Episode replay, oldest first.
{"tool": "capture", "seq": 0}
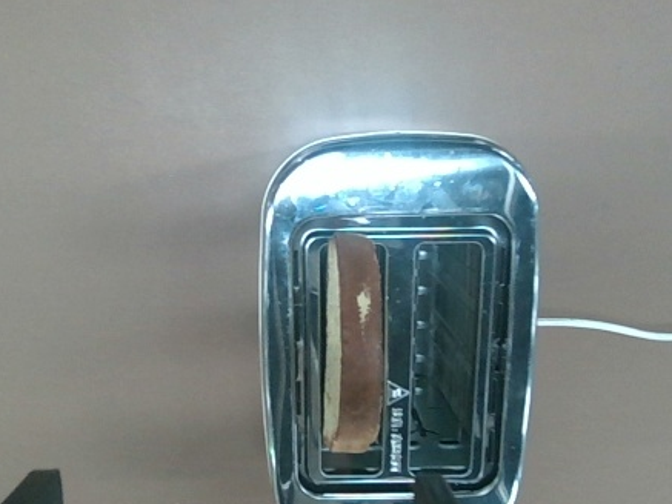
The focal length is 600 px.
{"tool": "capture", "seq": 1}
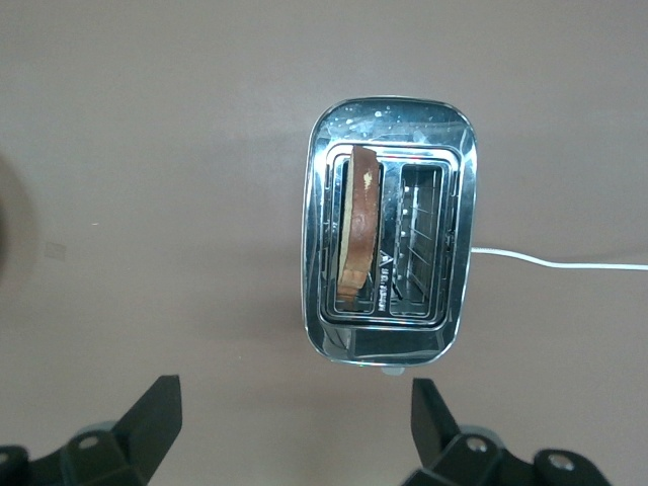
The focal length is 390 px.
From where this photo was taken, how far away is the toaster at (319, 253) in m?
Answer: 0.359
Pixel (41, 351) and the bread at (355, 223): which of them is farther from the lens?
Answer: pixel (41, 351)
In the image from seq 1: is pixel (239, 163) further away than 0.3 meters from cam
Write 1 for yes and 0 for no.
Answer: 1
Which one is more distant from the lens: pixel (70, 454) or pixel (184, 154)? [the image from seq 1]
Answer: pixel (184, 154)
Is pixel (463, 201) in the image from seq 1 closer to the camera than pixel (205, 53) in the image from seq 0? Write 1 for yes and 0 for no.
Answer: 1
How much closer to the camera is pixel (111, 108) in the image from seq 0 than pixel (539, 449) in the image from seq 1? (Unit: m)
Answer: 0.102
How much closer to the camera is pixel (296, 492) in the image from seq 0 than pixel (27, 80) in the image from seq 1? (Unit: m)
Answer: 0.173
